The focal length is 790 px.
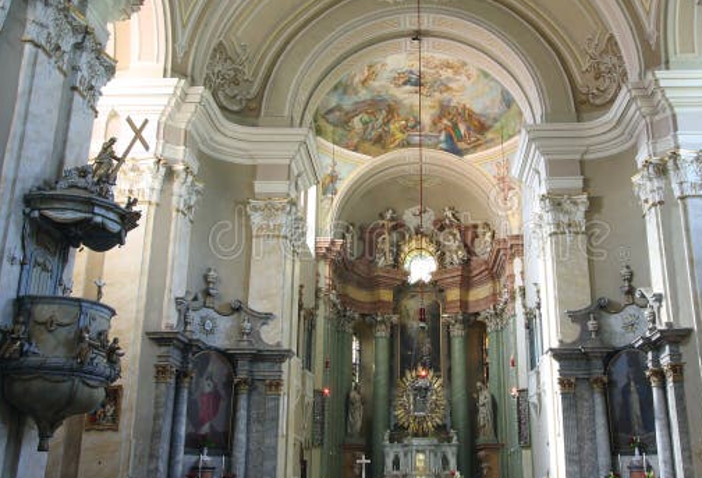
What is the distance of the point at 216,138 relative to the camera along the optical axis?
46.8 ft

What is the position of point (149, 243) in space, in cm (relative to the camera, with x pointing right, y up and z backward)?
(-291, -6, -1179)

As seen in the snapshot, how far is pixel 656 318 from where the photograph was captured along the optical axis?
11.4 m

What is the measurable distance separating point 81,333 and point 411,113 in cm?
1655

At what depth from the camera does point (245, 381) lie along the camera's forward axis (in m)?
13.3

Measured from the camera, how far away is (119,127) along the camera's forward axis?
12.3m

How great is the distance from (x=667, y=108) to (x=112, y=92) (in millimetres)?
8459

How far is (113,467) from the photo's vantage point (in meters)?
10.7

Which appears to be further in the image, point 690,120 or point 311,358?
point 311,358

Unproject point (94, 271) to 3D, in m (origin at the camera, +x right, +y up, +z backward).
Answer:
(-3.56, -0.44, -11.37)

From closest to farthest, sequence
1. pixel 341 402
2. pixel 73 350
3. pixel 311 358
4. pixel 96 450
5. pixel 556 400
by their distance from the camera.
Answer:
pixel 73 350, pixel 96 450, pixel 556 400, pixel 311 358, pixel 341 402

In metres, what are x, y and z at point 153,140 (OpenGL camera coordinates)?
(-2.97, 1.51, -12.26)

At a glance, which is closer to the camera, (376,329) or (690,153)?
(690,153)

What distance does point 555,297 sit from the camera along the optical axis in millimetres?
13490

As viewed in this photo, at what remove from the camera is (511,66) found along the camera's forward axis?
52.3 ft

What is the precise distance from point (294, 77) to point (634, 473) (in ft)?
30.6

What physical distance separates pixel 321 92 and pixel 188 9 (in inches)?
178

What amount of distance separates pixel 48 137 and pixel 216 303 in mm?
6379

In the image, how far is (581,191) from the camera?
13.9m

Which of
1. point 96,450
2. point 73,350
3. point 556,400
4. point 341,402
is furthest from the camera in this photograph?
point 341,402

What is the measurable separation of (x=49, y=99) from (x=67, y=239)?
4.28 ft

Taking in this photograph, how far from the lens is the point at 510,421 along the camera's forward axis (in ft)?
68.8

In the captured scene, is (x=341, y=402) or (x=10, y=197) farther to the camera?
(x=341, y=402)
